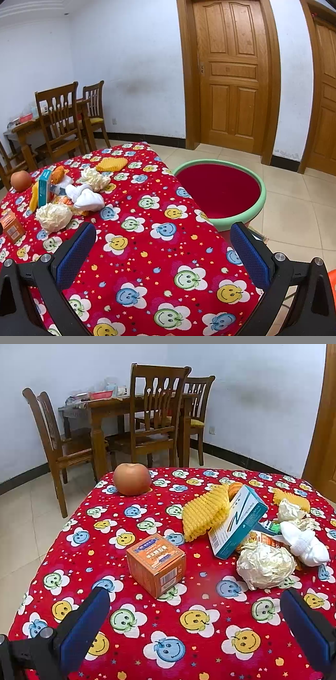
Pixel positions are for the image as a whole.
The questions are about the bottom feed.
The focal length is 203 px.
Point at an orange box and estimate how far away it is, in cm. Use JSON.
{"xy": [155, 565], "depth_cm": 19.2}
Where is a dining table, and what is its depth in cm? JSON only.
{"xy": [112, 408], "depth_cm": 93.1}
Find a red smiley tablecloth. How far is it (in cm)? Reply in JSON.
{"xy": [199, 642], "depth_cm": 17.2}
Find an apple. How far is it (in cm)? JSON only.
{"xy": [132, 479], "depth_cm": 35.9}
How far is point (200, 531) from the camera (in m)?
0.271
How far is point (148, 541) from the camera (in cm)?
21.7
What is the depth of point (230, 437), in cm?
195.9
